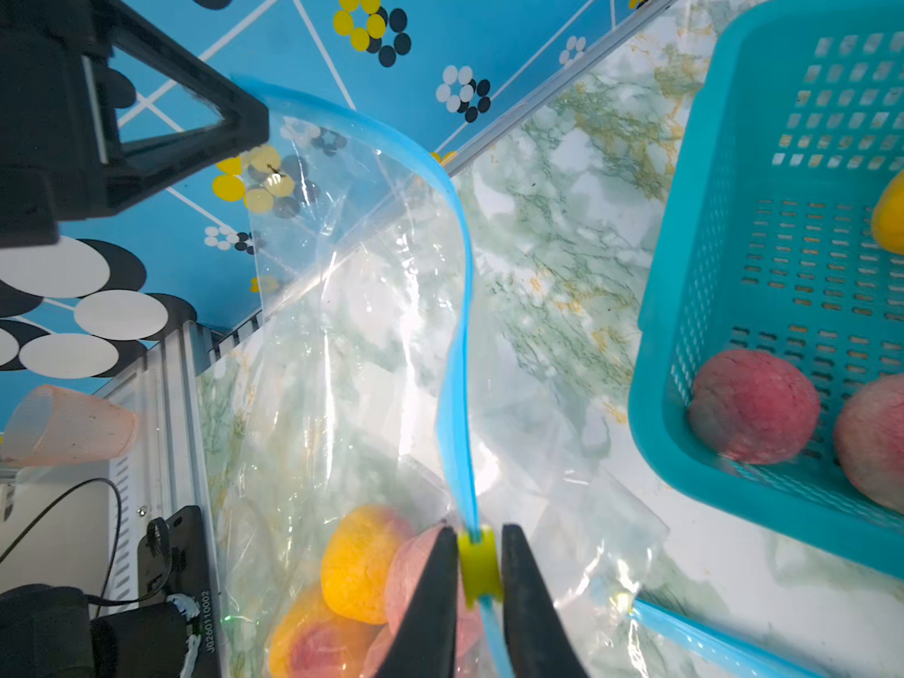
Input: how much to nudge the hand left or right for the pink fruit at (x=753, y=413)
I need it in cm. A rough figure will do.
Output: Roughly 14 cm right for the pink fruit at (x=753, y=413).
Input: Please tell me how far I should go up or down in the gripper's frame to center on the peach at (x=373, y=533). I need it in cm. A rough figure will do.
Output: In gripper coordinates, the vertical correction needed to align with the peach at (x=373, y=533) is 14 cm down.
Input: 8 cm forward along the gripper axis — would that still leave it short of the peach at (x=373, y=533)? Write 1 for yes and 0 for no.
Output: 1
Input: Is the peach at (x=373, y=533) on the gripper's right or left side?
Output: Should be left.
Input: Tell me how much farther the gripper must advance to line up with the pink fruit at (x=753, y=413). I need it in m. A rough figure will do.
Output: 0.10 m more.
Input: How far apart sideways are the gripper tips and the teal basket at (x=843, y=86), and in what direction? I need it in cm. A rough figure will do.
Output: 23 cm right, more or less.
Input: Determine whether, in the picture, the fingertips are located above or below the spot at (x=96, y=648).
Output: In the picture, the fingertips are above the spot at (x=96, y=648).
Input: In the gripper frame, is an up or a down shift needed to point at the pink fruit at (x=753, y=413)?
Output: In the gripper's own frame, pointing straight at the pink fruit at (x=753, y=413) requires the gripper to move down.
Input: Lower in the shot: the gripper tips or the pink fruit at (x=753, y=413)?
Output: In the shot, the gripper tips appear lower than the pink fruit at (x=753, y=413).
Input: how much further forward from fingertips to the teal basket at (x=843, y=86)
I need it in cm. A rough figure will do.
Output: Approximately 21 cm.
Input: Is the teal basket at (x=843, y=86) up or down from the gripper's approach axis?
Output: To aim directly at the teal basket at (x=843, y=86), the end effector must shift, in its own frame, up.
